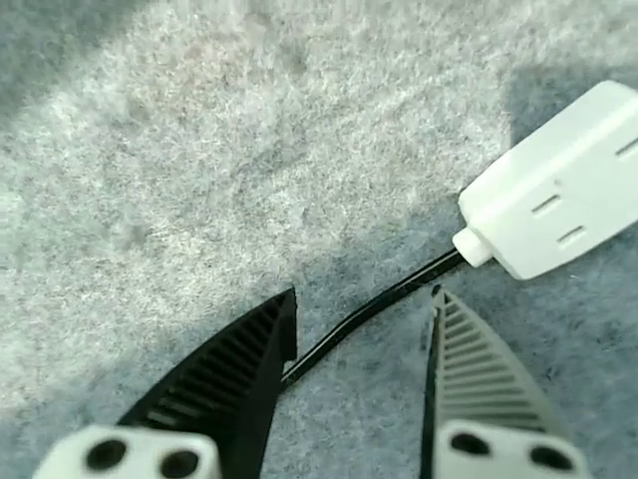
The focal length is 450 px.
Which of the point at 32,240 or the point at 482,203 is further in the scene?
the point at 32,240

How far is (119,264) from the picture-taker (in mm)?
146

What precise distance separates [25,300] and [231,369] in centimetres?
9.7

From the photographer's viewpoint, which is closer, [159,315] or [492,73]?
[492,73]

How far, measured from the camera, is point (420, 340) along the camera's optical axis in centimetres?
15.6

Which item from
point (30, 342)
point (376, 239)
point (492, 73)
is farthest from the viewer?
point (30, 342)

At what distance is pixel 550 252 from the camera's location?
12.0 cm

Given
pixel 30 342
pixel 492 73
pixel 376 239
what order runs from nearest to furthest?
pixel 492 73 → pixel 376 239 → pixel 30 342

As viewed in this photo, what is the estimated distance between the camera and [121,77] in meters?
0.121

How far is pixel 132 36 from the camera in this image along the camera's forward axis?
0.117 meters

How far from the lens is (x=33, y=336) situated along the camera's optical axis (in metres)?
0.159

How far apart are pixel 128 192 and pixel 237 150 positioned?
1.43 inches

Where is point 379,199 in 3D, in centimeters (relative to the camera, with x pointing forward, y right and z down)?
(13.4, 1.8, -1.2)

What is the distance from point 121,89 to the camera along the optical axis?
0.401 feet

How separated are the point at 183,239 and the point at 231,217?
0.70 inches

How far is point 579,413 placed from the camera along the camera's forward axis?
0.169 m

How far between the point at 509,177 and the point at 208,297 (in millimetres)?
100

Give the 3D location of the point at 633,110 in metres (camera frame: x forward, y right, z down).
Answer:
(0.104, 0.072, -0.030)

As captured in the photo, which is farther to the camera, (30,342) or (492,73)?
(30,342)

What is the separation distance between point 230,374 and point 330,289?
0.058 meters

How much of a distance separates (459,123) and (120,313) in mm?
124

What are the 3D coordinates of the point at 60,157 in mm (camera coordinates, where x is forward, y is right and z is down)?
(131, -75, -24)

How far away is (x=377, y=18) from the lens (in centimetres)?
11.3
